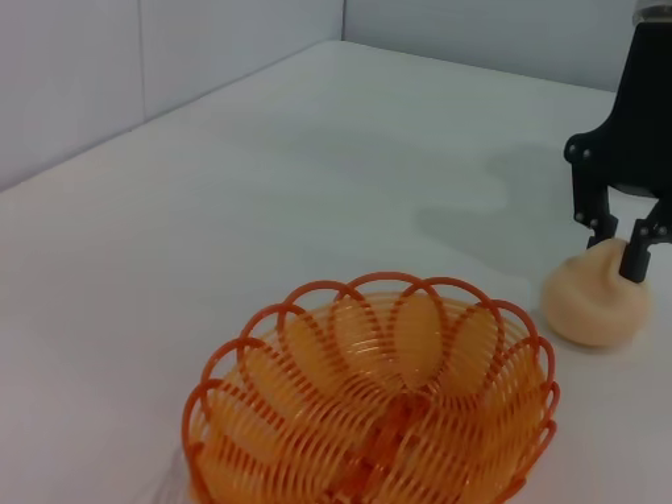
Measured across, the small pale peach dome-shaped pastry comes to 0.053 m.
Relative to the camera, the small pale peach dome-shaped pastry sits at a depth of 0.443 m.
